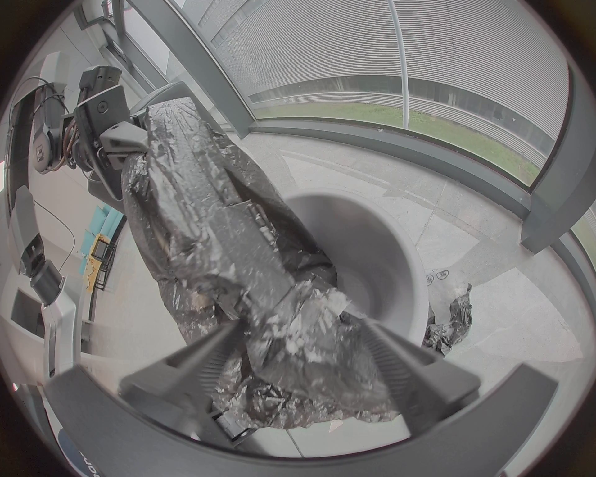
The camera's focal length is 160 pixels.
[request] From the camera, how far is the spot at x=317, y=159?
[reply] Estimated at 576 millimeters.
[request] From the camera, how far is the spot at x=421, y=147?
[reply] Estimated at 364 millimeters.
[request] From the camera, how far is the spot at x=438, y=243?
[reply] Estimated at 296 millimeters.
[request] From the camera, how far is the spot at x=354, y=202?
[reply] Estimated at 153 millimeters.
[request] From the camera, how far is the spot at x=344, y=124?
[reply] Estimated at 545 millimeters.
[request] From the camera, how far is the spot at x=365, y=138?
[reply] Estimated at 470 millimeters.
